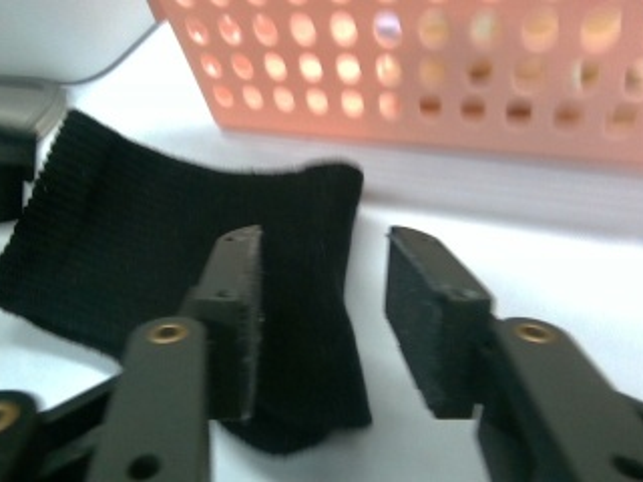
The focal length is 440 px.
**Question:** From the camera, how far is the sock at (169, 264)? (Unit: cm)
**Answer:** 15.3 cm

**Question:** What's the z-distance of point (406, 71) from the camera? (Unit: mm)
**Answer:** 154 mm

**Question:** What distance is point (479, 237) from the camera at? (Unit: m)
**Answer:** 0.153 m

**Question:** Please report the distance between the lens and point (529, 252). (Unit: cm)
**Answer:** 14.7 cm

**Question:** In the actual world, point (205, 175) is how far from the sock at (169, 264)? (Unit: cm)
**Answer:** 3.9 cm

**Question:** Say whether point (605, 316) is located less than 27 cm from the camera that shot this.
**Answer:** Yes

